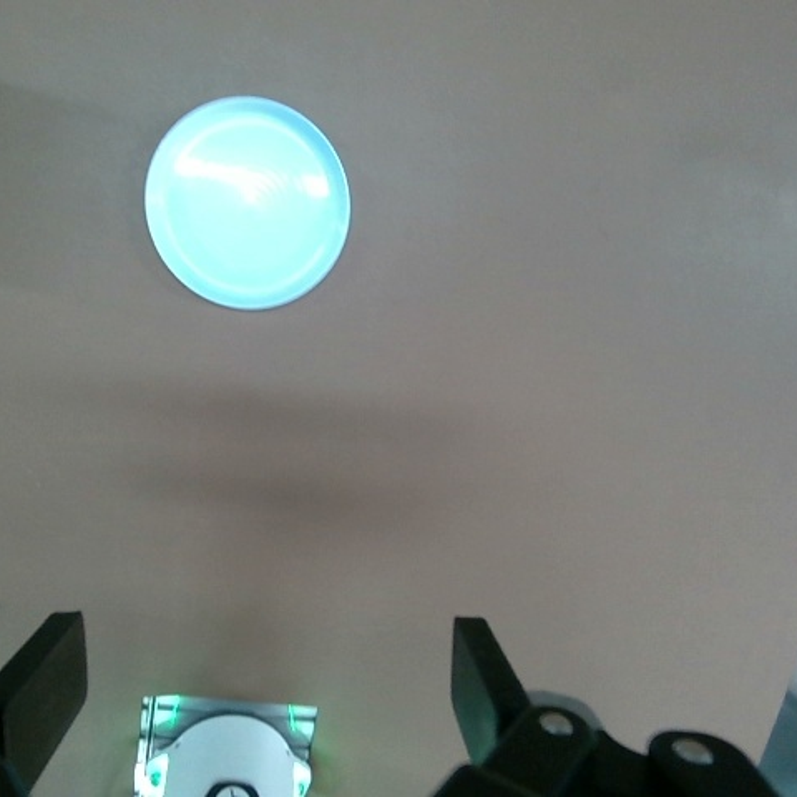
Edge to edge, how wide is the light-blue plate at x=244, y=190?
It's about 7.3 inches across.
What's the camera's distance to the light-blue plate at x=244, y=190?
Depth: 23.3 inches.
